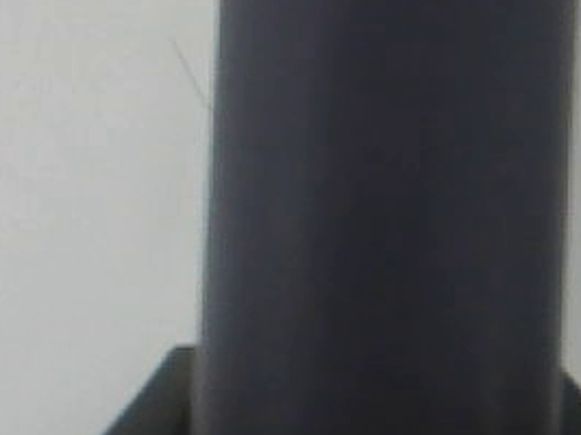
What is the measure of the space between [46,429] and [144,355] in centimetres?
3.2

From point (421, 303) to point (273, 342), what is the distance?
0.48 inches

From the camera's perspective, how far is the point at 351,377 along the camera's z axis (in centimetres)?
8.5

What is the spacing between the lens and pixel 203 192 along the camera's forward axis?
0.300 meters

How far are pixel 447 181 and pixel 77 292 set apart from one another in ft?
0.730

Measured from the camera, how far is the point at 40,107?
28.6 cm

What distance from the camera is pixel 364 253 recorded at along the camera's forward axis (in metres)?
0.084

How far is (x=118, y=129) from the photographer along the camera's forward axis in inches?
11.37

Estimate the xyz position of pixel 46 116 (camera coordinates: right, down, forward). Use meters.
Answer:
(-0.063, -0.027, 0.286)

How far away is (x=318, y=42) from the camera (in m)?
0.085

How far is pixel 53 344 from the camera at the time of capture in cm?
29.7

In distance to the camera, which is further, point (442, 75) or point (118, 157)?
point (118, 157)

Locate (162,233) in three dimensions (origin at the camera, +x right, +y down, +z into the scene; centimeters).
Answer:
(-3.4, 0.4, 29.5)

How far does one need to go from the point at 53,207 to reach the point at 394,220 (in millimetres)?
218

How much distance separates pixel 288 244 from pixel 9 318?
0.222 metres

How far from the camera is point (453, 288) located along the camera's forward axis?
86 mm

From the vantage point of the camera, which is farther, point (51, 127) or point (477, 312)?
point (51, 127)

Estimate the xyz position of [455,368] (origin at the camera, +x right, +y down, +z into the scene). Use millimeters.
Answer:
(13, 12, 86)

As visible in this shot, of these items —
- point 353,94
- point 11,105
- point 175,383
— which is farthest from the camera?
point 11,105

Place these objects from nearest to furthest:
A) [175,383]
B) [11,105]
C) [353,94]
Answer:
[353,94], [175,383], [11,105]

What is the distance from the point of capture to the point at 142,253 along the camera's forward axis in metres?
0.295

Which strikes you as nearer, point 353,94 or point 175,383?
point 353,94

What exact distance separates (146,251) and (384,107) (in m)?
0.217
